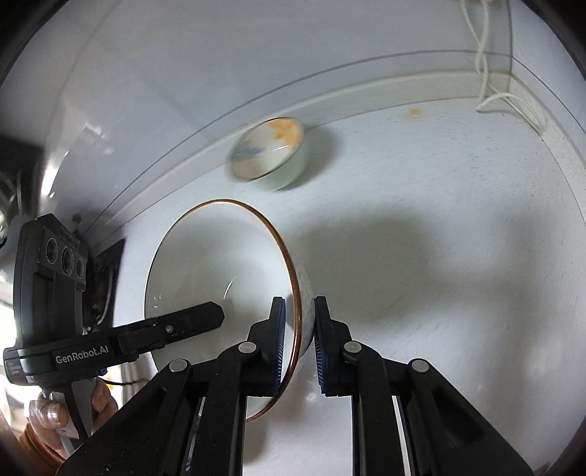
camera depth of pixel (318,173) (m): 0.30
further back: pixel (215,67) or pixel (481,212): pixel (215,67)
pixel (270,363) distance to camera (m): 0.08
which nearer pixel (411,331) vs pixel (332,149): pixel (411,331)
